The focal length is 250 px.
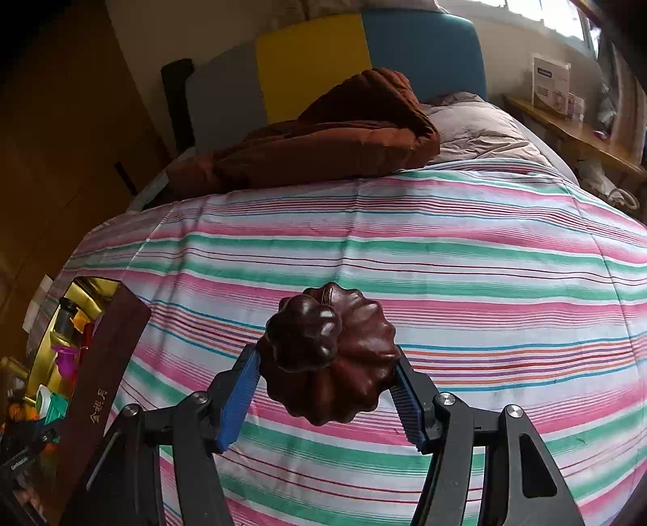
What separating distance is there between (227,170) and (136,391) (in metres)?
0.35

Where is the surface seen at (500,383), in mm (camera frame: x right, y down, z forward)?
(125, 70, 130)

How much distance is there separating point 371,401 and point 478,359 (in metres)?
0.11

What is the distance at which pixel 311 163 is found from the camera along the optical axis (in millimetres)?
301

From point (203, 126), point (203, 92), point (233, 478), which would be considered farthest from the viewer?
point (203, 126)

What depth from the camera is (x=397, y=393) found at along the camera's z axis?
93 mm

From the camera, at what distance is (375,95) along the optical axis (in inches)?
12.22

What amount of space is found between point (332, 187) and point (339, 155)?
0.04 meters

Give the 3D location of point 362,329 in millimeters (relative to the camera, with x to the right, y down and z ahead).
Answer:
(17, 19, 100)

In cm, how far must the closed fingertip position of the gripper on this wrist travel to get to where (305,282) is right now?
10.0

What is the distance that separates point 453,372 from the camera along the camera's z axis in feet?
0.48

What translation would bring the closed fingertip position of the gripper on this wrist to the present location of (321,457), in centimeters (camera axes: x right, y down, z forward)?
(-0.1, 7.5, 0.2)

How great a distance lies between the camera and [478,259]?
195 millimetres

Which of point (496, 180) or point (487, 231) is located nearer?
point (487, 231)

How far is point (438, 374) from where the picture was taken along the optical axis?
0.489ft

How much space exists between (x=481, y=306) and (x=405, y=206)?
14.0 cm

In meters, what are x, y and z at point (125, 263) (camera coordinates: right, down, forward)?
(-0.342, -0.034, 0.336)

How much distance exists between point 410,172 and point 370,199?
0.273 ft

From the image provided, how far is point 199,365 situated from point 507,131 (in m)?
0.60

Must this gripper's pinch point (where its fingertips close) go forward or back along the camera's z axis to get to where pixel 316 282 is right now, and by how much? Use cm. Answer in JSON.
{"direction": "forward", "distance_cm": 9.0}

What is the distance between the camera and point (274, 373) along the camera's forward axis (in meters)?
0.10

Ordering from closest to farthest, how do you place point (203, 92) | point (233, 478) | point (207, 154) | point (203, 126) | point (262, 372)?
point (262, 372), point (233, 478), point (207, 154), point (203, 92), point (203, 126)

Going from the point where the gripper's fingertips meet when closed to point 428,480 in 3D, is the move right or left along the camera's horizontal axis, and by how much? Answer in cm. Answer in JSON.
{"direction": "right", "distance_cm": 2.7}

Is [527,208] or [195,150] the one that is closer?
[527,208]

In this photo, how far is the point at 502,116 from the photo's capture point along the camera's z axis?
34.2cm

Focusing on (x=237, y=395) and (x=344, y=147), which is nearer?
(x=237, y=395)

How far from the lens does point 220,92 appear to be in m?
0.67
